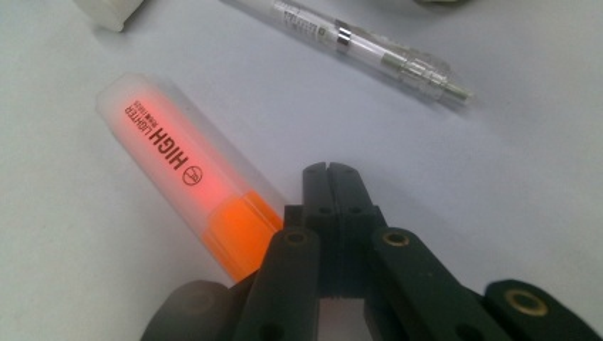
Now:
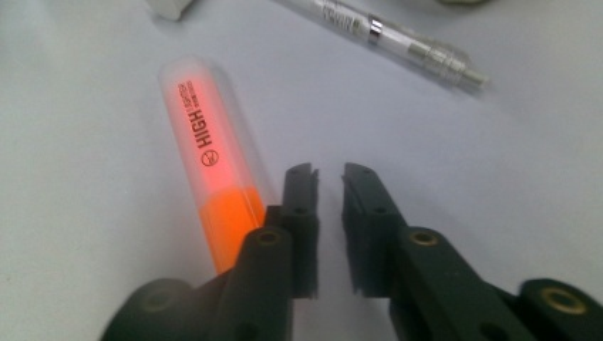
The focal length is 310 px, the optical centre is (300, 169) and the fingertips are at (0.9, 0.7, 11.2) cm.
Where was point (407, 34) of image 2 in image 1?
[380, 43]
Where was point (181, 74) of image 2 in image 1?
[126, 98]
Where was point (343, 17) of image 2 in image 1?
[307, 24]
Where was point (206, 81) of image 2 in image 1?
[161, 100]
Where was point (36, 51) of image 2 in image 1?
out of view
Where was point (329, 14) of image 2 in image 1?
[291, 21]
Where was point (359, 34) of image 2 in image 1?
[325, 43]
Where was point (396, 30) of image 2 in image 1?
[367, 38]
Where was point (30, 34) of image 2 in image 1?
out of view
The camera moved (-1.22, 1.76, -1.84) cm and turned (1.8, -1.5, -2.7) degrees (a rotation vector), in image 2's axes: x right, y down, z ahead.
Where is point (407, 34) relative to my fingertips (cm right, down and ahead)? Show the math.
Match in image 1: (380, 43)
Lens distortion: small
Corrected for the turn = (380, 43) rotated by (-1.8, 1.5, 2.7) degrees = (393, 57)
Disparity in y = 57 - 34 = 23 px
Pixels from centre = 57 - 169 = -112 px
Depth = (focal length * move down - pixels from centre * move ahead) / disparity = (310 * 1.76 - (-112) * (-1.84)) / 23 = (545.6 - 206.08) / 23 = 339.52 / 23 = 14.8 cm
Right of the camera = (x - centre x) * depth / focal length = (407 - 300) * 14.8 / 310 = 5.1 cm
Down from the camera = (y - centre y) * depth / focal length = (34 - 169) * 14.8 / 310 = -6.4 cm
From the fingertips = (right, down, depth) - fingertips = (5.1, -6.4, 14.8) - (0.9, 0.7, 11.2) = (4.2, -7.1, 3.6) cm
Between the fingers? no
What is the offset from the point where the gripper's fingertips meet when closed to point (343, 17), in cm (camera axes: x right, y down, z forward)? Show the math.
Match in image 1: (307, 24)
Lens distortion: small
Corrected for the turn = (307, 24) rotated by (-1.8, 1.5, 2.7) degrees = (321, 36)
Disparity in x = 321 - 343 = -22 px
Pixels from centre = 321 - 300 = 21 px
Depth = (focal length * move right - pixels from centre * move ahead) / disparity = (310 * (-1.22) - 21 * (-1.84)) / (-22) = (-378.2 - (-38.64)) / (-22) = -339.56 / (-22) = 15.4 cm
Right of the camera = (x - centre x) * depth / focal length = (343 - 300) * 15.4 / 310 = 2.1 cm
Down from the camera = (y - centre y) * depth / focal length = (17 - 169) * 15.4 / 310 = -7.6 cm
From the fingertips = (right, down, depth) - fingertips = (2.1, -7.6, 15.4) - (0.9, 0.7, 11.2) = (1.2, -8.3, 4.2) cm
Between the fingers? no
